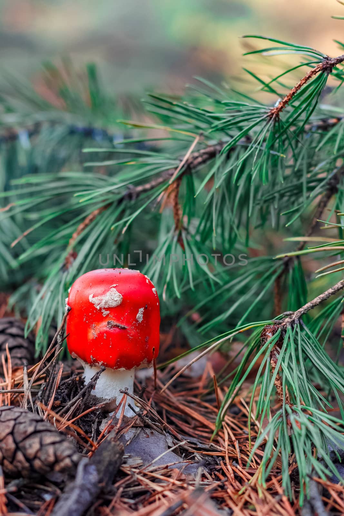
**Does a 2.3 centimetres opening suffice to grasp the amanita mushroom at (x=113, y=327) across its width? Format: JSON**
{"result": false}

**I'd like the real length of the amanita mushroom at (x=113, y=327), please. Measure in cm. Format: JSON**
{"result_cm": 8.1}

**Guess how far the amanita mushroom at (x=113, y=327) is from the lens. Measure in cm. Format: JSON**
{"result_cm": 27.4}

